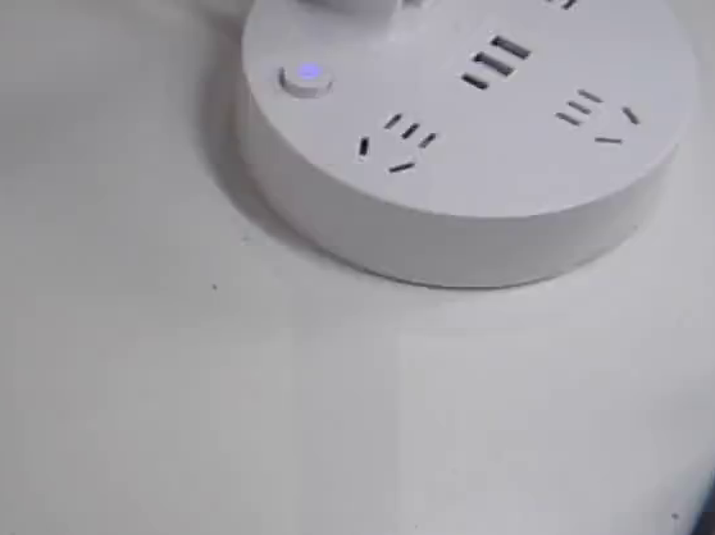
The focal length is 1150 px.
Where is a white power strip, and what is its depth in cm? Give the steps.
Pixel: (465, 126)
Edge pixels: (241, 143), (678, 143)
Span in pixels = 678 - 241 = 437 px
True span: about 13.6 cm
Depth = focal length * true span / span in pixels = 1150 * 13.6 / 437 = 35.8 cm
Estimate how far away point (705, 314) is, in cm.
35.7
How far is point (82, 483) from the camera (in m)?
0.321
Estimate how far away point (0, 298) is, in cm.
36.1
